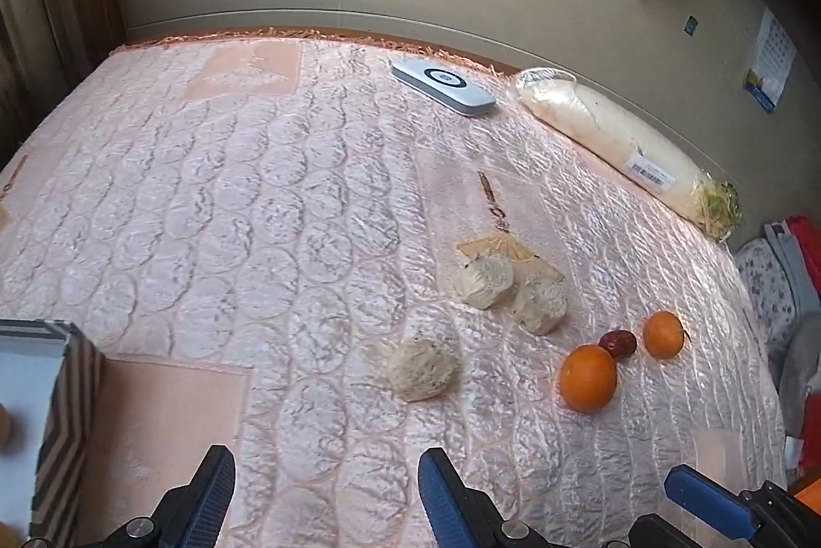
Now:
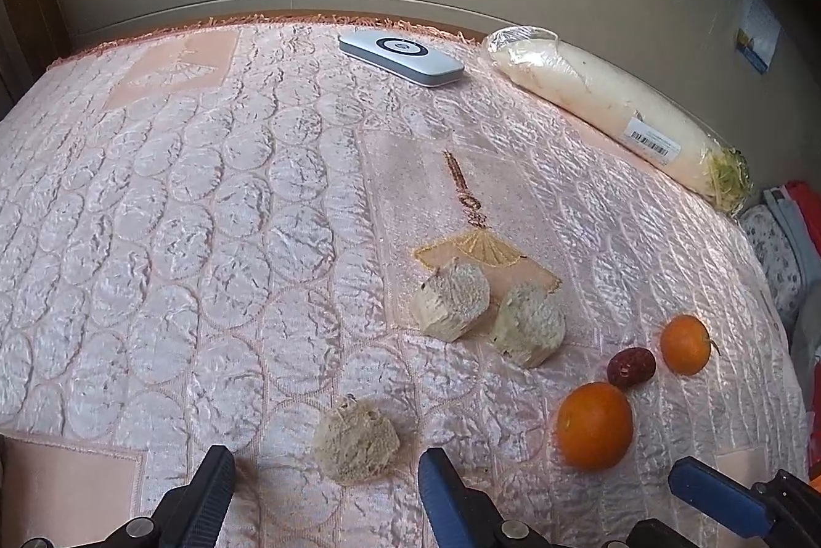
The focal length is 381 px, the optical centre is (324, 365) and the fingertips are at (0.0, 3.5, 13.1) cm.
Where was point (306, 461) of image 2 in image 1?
[382, 381]
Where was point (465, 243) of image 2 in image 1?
[493, 242]
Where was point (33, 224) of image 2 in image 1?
[128, 187]
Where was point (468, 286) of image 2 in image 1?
[497, 269]
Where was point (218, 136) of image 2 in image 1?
[299, 137]
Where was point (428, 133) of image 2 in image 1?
[466, 155]
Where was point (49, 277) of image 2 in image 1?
[152, 230]
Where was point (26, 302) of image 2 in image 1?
[127, 249]
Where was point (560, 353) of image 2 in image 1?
[562, 328]
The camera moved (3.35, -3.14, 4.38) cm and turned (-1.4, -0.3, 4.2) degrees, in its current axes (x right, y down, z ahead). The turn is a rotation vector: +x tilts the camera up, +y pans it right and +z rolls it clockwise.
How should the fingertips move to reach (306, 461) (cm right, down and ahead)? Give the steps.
Same point in image 1: (382, 381)
Lens distortion: small
Without the rotation = (382, 381) rotated by (1.4, 0.3, -4.2) degrees = (385, 367)
Disparity in y = 367 - 461 = -94 px
Pixels from centre = 367 - 365 = 2 px
Depth = (focal length · move down - pixels from centre · move ahead) / disparity = (381 · (-3.14) - 2 · 4.38) / (-94) = (-1196.34 - 8.76) / (-94) = -1205.1 / (-94) = 12.8 cm
Right of the camera = (x - centre x) · depth / focal length = (306 - 324) · 12.8 / 381 = -0.6 cm
Down from the camera = (y - centre y) · depth / focal length = (461 - 365) · 12.8 / 381 = 3.2 cm
Offset = (right, down, depth) - fingertips = (-0.6, 3.2, 12.8) - (0.0, 3.5, 13.1) = (-0.6, -0.3, -0.3) cm
Between the fingers? yes
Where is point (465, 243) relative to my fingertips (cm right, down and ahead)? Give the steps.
Same point in image 1: (493, 242)
Lens distortion: too large to triangulate
Estimated depth ≈ 16.5 cm
Right of the camera ≈ 6.7 cm
Down from the camera ≈ -5.8 cm
Offset = (right, down, depth) - fingertips = (6.7, -5.8, 16.5) - (0.0, 3.5, 13.1) = (6.7, -9.3, 3.4) cm
Between the fingers? no
